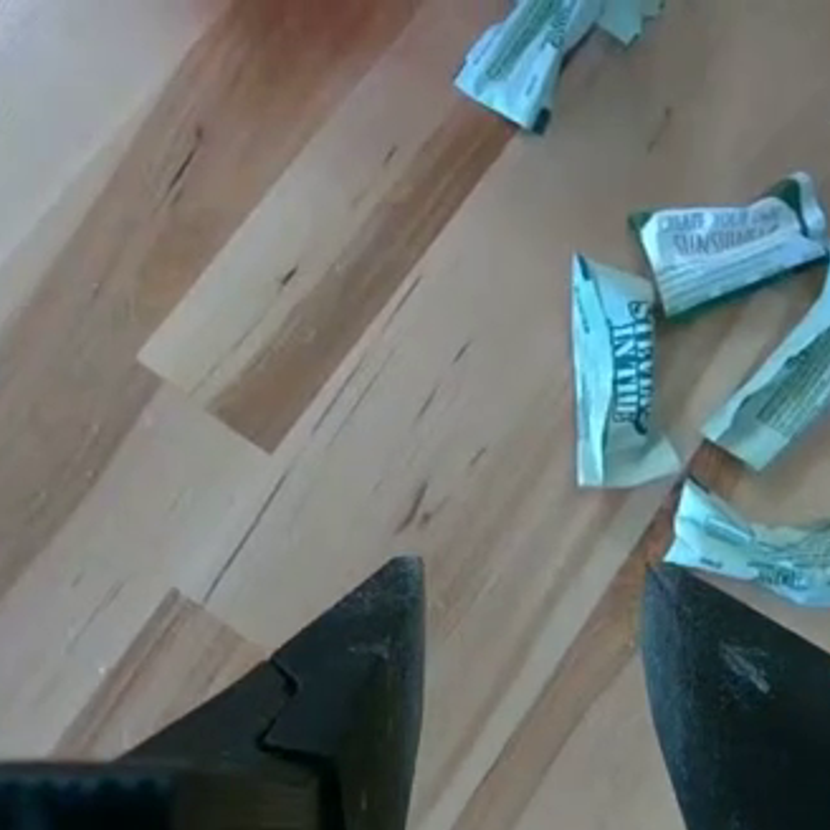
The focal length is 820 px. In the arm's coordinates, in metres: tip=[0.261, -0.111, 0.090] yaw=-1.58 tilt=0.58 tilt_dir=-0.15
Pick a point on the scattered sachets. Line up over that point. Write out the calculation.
Scattered sachets: pixel (795, 380)
Spot straight below the gripper: (477, 627)
Offset right in the picture ≈ 0.082 m
Offset up in the picture ≈ 0.063 m
Picture right, in the arm's axes = (cos(yaw), sin(yaw)) = (cos(-1.58), sin(-1.58)) = (-0.009, -1.000)
Picture up, in the arm's axes = (-sin(yaw), cos(yaw)) = (1.000, -0.009)
Move = offset right × picture right + offset up × picture up = 0.082 × (-0.009, -1.000) + 0.063 × (1.000, -0.009) = (0.062, -0.083) m
Target = tip + move = (0.261, -0.111) + (0.062, -0.083) = (0.323, -0.194) m
Length of the move = √(0.062² + (-0.083)²) = 0.104 m
Lined up to begin with (within 0.02 m)? 0.104 ≥ 0.02, so no
